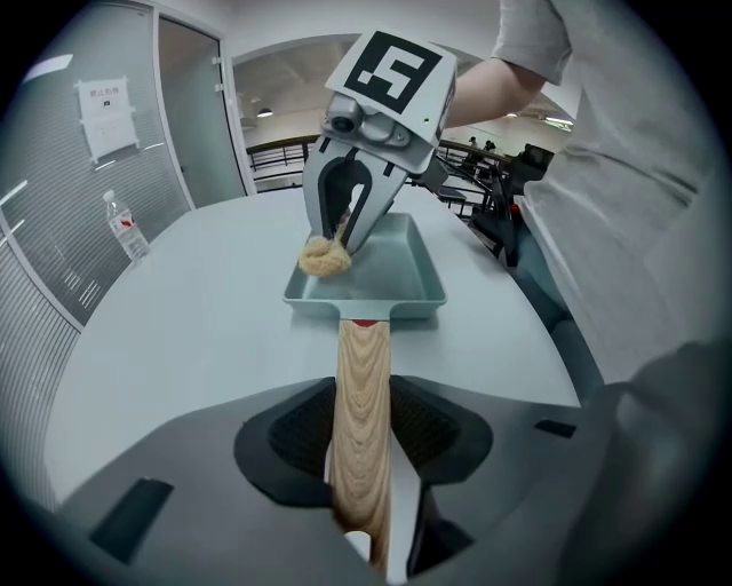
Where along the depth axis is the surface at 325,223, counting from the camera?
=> The depth is 15.7 cm.
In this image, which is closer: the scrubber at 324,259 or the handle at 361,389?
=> The handle is nearer the lens.
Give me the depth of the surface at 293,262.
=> Close to 25.0 cm.
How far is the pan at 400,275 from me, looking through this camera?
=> The camera is 23.2 cm from the pan at 400,275.
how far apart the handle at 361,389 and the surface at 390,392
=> It comes to 1.8 cm.
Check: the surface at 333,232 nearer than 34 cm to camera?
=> Yes
